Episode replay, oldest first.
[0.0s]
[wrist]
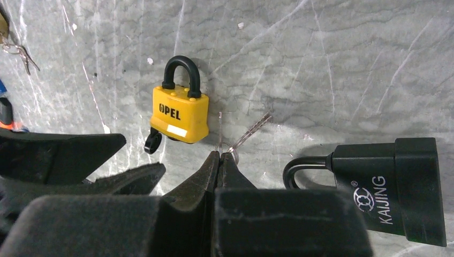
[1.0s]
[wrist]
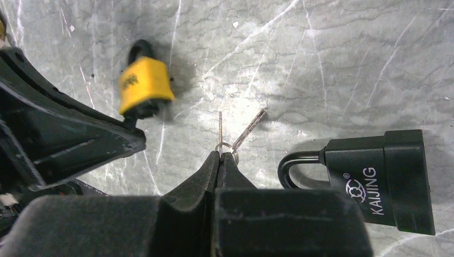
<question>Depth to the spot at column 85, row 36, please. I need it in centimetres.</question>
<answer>Roughly 24.5 cm.</answer>
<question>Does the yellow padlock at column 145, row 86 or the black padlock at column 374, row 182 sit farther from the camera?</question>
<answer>The yellow padlock is deeper.</answer>
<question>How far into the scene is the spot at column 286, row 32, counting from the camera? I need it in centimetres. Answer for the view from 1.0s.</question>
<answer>Looks like 14.3 cm.</answer>
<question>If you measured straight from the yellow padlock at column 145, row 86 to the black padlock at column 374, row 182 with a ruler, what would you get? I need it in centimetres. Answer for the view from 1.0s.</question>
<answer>About 16.5 cm apart.</answer>
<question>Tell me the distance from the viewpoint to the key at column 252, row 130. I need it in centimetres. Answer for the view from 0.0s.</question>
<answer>Around 18.3 cm.</answer>
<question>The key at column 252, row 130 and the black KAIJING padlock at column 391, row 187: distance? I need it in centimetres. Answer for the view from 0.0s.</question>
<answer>Somewhere around 9.7 cm.</answer>
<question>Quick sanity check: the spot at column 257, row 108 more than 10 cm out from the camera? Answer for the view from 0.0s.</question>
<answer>yes</answer>
